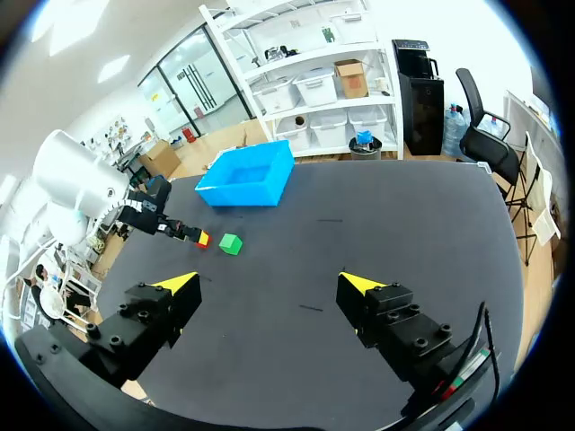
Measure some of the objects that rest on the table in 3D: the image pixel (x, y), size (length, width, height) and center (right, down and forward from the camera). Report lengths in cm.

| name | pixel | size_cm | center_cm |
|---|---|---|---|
| green cube | [230, 243] | [3.5, 3.0, 2.7] | [-10.9, 6.0, 36.3] |

